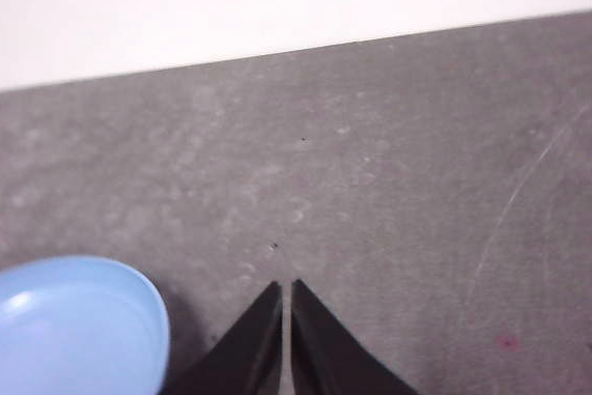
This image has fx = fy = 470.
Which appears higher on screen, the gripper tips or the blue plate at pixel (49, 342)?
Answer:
The gripper tips
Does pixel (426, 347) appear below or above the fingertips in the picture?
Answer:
Below
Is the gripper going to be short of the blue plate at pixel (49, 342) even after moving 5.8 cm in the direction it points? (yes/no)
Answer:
Yes
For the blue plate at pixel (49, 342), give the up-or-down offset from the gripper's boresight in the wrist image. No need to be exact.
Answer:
12 cm down
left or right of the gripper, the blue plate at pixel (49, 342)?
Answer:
Left
